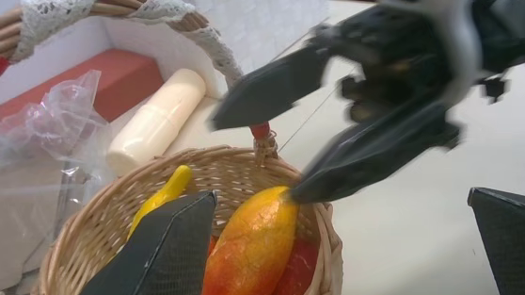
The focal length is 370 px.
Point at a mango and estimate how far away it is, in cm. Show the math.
Pixel: (247, 262)
Opposite edges: (217, 243), (279, 276)
Size in the image = sqrt((279 - 217)^2 + (276 - 243)^2) = 70 px
Physical size: about 4.8 cm
Depth = focal length * physical size / size in the image = 370 * 4.8 / 70 = 25.4 cm
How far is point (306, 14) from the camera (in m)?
0.686
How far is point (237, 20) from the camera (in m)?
0.553
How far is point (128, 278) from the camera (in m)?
0.061
